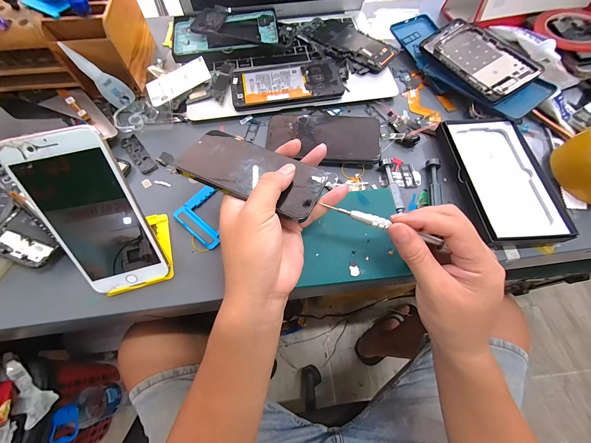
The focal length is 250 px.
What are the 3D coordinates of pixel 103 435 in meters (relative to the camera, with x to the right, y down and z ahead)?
(-0.596, 0.665, 0.783)

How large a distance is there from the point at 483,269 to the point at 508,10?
0.496 metres

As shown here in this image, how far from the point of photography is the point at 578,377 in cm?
85.1

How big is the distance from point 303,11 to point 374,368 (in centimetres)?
102.1

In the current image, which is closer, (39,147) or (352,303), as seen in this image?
(39,147)

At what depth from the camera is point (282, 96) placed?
0.373 m

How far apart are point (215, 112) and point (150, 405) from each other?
471 millimetres

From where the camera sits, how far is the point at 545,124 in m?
0.368

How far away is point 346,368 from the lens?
2.873ft

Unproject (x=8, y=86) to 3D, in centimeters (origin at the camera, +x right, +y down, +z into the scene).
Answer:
(-41.2, -19.4, 36.2)

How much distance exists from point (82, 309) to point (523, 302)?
131.7cm

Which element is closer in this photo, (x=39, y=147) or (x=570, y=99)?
(x=39, y=147)

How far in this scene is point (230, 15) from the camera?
0.422 meters

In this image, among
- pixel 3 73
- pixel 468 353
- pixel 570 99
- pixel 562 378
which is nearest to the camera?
pixel 468 353

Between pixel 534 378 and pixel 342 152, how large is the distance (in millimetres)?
1113

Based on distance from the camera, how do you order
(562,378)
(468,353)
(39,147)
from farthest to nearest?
(562,378) > (468,353) > (39,147)

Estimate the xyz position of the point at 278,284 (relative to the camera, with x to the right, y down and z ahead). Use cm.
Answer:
(-1.5, 5.6, 22.4)

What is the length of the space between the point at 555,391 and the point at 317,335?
0.804m

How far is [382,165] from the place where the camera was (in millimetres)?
332

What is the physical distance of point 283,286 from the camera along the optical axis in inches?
8.96

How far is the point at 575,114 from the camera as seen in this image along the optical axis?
361 mm

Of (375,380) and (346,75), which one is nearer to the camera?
(346,75)

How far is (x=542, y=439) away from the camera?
0.769 meters
